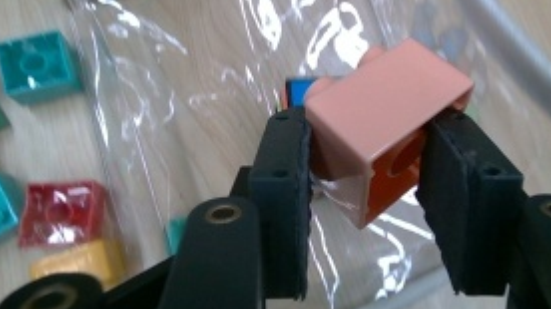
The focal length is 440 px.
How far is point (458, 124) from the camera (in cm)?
8.8
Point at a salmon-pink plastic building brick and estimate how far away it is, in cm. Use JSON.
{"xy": [368, 128], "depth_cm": 8.7}
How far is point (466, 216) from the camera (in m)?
0.07
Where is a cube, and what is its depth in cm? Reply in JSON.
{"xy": [36, 62], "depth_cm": 23.5}
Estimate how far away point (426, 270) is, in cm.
26.5
